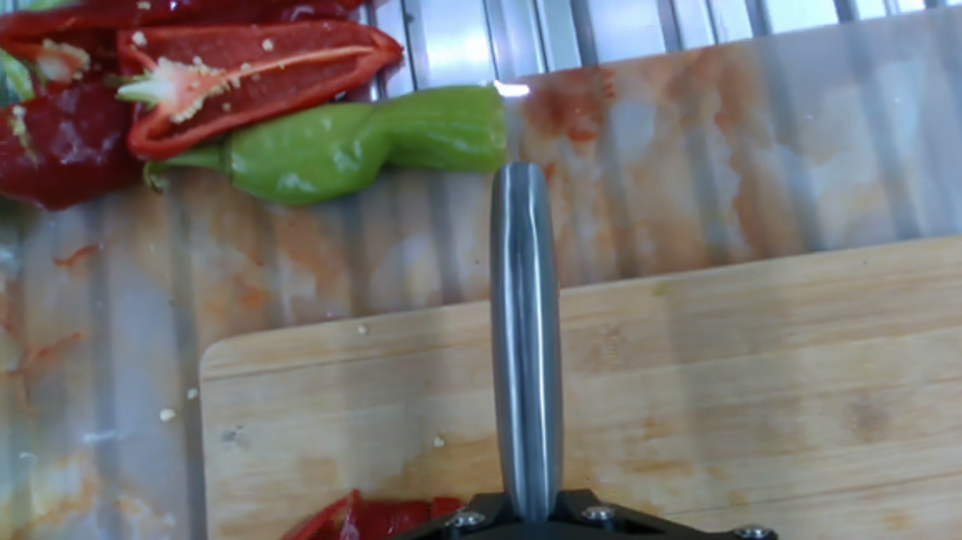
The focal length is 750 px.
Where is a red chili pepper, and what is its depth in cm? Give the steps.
Position in the image: (69, 164)
Endpoints: (48, 96), (79, 202)
Apparent size = √((79 − 48)² + (202 − 96)²) = 110 px
Actual size ≈ 4.6 cm
Distance from the camera = focal length × actual size / apparent size = 750 × 4.6 / 110 = 31.4 cm
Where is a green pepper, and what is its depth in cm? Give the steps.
Position in the image: (309, 157)
Endpoints: (318, 106), (335, 196)
Apparent size = √((335 − 318)² + (196 − 106)²) = 92 px
Actual size ≈ 4.1 cm
Distance from the camera = focal length × actual size / apparent size = 750 × 4.1 / 92 = 33.4 cm
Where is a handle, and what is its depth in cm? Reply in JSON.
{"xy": [527, 380], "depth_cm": 15.9}
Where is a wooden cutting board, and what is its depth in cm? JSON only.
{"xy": [806, 392], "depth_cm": 30.1}
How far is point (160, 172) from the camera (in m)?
0.328
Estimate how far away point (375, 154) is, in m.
0.323
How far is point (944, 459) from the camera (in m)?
0.292
